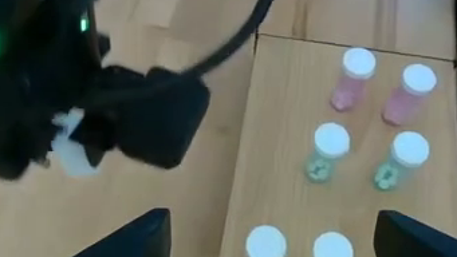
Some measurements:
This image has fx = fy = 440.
Turning the image 90 degrees counterclockwise, in which half would the bottle seen at <414, 89> land, bottom or top?
Top.

Seen from behind a backlit sign showing this photo, does the pale round cap seen at <331, 248> appear to the right or left of the bottle seen at <414, 89>?
Right.

In pixel coordinates where y counts downward from the top row, which of the bottle seen at <414, 89> or the white cap seen at <409, 149> has the smaller y value?
The bottle.

If a grasp were aimed at the exact centre of this view, on which side of the white cap seen at <409, 149> would the gripper close, left or right?
Left.

If the gripper must move toward the pale round cap seen at <331, 248>, should it shift right or left in this view?
Right.

